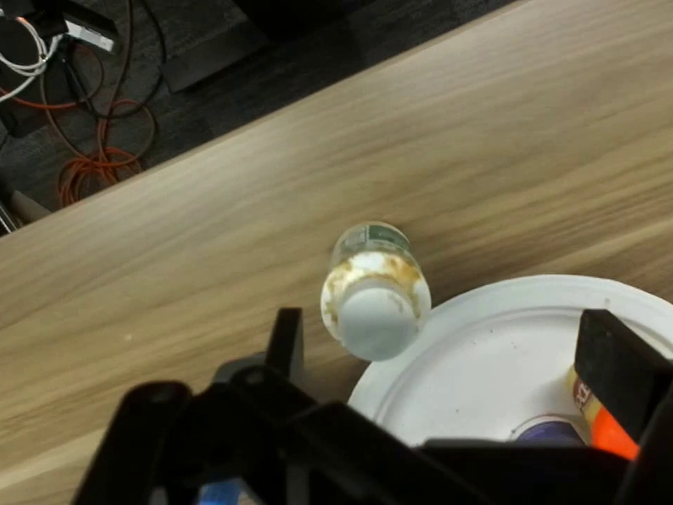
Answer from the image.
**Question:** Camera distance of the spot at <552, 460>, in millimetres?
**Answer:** 91 millimetres

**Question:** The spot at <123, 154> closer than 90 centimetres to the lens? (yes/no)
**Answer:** No

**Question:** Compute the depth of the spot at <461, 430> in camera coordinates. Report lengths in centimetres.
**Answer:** 28.3 centimetres

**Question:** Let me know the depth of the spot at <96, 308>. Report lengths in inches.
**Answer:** 11.0 inches

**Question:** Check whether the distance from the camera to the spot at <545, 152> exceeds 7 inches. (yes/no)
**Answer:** Yes

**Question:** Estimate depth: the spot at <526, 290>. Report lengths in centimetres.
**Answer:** 24.6 centimetres

